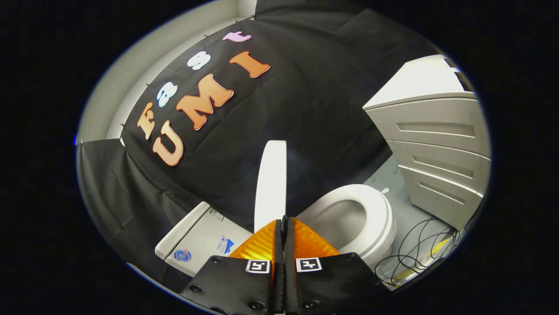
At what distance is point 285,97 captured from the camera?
0.865 metres

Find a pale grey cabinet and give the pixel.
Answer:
[436, 153]

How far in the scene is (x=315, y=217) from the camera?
0.467 metres

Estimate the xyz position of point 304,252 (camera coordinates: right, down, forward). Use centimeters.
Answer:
(1.4, 7.4, 8.4)

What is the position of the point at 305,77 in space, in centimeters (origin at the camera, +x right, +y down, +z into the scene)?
(14.4, -69.3, 82.9)

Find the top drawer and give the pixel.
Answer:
(432, 127)

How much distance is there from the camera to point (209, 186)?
99.8 cm

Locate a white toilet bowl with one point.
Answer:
[362, 223]

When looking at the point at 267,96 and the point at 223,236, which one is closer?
the point at 223,236

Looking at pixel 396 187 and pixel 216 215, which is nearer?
pixel 216 215

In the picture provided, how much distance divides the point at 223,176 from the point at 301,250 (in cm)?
100.7

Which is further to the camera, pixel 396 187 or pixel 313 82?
pixel 313 82

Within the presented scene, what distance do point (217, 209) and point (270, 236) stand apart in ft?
3.875

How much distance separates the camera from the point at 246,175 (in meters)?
0.982

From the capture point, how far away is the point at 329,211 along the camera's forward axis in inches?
18.11

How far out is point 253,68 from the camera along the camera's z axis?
0.797 m

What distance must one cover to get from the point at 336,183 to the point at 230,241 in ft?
2.829

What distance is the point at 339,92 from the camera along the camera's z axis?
0.856m

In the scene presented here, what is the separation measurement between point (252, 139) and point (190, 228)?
72.1cm

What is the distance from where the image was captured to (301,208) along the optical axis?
1.065 metres
